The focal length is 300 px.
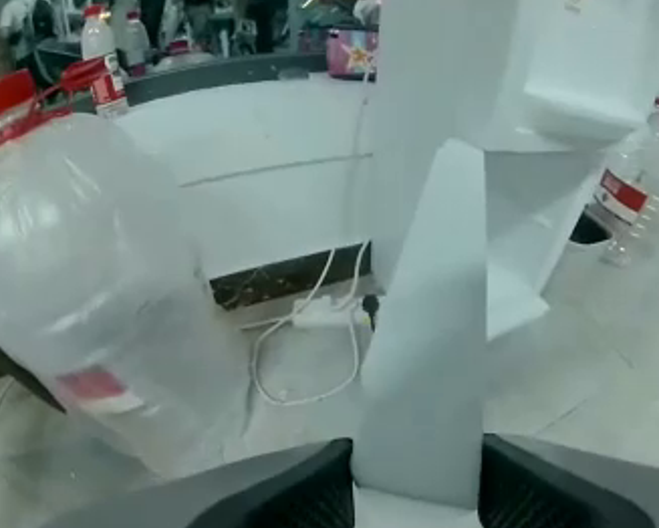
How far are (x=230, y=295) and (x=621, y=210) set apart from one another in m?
1.037

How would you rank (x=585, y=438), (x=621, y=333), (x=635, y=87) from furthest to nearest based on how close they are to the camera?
1. (x=621, y=333)
2. (x=585, y=438)
3. (x=635, y=87)

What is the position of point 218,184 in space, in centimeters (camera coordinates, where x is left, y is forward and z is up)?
(19.0, 52.4, 13.5)

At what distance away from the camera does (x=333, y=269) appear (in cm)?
67.4

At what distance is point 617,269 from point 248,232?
1.016 m

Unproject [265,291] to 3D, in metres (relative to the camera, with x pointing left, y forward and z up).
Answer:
(0.140, 0.666, -0.057)

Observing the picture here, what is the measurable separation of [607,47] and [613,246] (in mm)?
745

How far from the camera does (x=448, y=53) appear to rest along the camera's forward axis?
0.268 meters

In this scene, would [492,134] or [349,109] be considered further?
[349,109]

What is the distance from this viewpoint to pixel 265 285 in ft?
2.160

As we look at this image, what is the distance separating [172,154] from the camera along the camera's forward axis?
1.585 feet

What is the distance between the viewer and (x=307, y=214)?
1.946 feet

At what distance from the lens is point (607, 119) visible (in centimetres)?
23.1

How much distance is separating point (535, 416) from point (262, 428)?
47.1 cm

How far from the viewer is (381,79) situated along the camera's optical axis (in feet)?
1.374

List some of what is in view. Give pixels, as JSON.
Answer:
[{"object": "cabinet door", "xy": [529, 214]}]

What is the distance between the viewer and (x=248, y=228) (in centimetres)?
58.3

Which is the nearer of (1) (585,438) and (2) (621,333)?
(1) (585,438)
